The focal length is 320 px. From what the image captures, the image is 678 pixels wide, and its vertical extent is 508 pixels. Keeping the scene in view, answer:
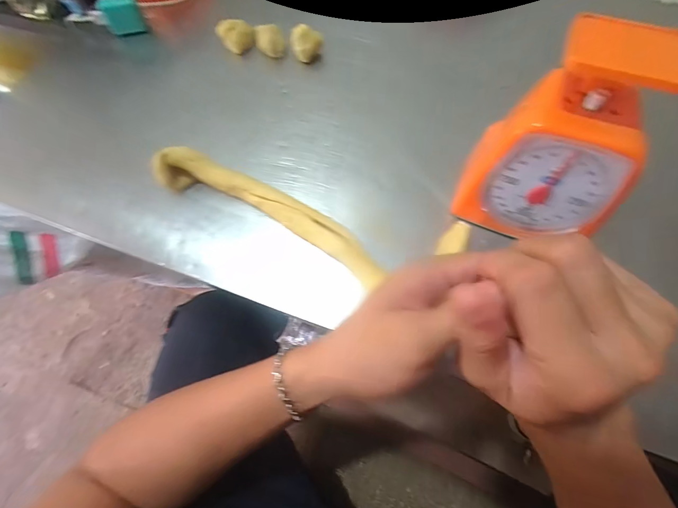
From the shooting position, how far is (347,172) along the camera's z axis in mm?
368

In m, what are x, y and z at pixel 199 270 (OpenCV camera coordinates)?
(-0.144, 0.017, 0.329)

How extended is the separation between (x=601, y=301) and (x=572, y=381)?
0.04 meters

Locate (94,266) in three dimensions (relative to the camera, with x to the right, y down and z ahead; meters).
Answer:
(-0.534, 0.028, 0.697)

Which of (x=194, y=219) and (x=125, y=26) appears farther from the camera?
(x=125, y=26)

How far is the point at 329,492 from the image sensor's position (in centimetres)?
49.3

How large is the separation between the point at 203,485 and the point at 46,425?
108.5 cm

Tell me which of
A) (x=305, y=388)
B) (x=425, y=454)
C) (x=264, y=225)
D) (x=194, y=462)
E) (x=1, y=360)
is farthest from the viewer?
(x=1, y=360)

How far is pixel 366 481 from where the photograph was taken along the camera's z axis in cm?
50.3

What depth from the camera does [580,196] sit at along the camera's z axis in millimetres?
270

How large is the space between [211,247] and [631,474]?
14.48 inches

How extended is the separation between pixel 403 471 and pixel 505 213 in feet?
1.45

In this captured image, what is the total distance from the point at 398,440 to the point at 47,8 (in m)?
0.98

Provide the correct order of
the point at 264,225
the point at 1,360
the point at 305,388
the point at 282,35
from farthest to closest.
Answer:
the point at 1,360 > the point at 282,35 > the point at 264,225 > the point at 305,388

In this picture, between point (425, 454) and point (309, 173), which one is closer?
point (309, 173)

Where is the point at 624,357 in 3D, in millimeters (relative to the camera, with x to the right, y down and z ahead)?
(116, 42, 130)

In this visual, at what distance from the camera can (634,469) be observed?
0.640 ft

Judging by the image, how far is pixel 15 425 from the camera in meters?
0.99

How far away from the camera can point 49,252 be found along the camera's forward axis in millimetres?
568

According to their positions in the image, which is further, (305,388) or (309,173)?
(309,173)

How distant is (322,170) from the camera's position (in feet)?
1.20

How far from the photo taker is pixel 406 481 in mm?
506

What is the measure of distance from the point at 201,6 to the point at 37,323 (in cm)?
115.1
